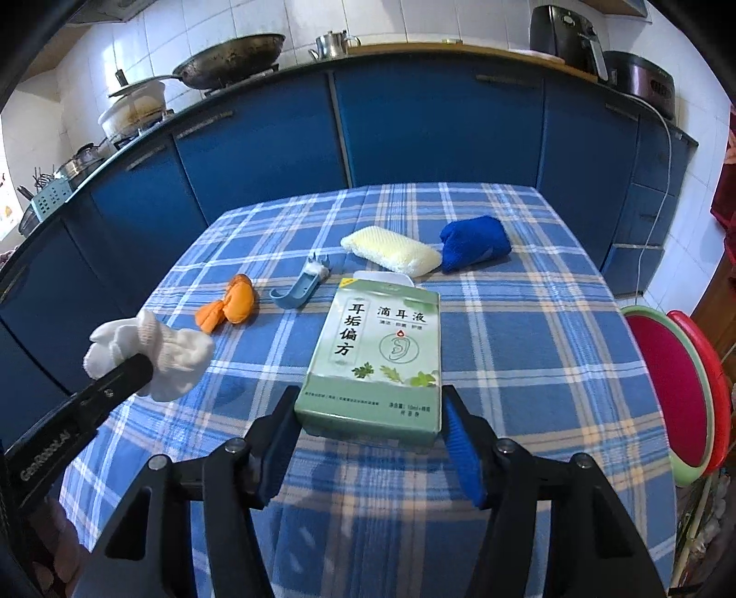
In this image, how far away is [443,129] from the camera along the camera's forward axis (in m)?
0.48

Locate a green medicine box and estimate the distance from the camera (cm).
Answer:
(382, 350), 11.9 cm

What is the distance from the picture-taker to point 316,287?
25.7 cm

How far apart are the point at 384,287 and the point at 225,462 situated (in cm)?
11.2

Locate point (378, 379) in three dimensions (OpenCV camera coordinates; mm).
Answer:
(4, 24, 109)

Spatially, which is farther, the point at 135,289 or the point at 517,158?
the point at 135,289

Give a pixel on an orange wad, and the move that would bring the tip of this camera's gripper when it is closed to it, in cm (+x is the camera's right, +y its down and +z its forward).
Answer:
[230,308], offset (-12.2, -4.5, 9.7)

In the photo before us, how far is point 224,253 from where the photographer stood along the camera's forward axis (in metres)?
0.34

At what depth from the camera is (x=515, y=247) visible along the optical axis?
261mm

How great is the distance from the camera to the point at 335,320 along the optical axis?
0.13m

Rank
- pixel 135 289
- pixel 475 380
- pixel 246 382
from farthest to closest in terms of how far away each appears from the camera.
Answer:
pixel 135 289, pixel 246 382, pixel 475 380

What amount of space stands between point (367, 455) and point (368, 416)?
0.07 metres

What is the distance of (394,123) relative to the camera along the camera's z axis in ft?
1.54

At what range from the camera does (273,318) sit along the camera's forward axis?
0.24 m

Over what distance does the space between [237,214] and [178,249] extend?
1.197 ft

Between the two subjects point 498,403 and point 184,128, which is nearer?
point 498,403

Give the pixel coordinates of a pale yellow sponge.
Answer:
(391, 251)

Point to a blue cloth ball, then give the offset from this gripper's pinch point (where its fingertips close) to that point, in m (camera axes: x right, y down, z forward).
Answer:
(474, 242), offset (0.091, -0.103, 0.098)

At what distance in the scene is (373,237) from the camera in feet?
0.85

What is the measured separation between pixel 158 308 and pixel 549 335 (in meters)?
0.41

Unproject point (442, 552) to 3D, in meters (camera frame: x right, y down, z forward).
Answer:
(0.038, 0.121, 0.105)
